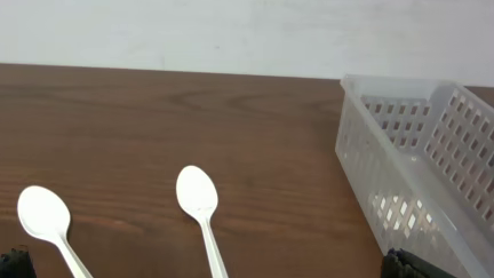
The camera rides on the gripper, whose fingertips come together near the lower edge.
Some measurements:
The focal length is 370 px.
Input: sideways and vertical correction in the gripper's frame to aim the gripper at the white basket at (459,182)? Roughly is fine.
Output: You'd move 25 centimeters right and 12 centimeters down.
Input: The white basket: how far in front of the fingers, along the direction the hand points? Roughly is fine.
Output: Approximately 24 centimeters.
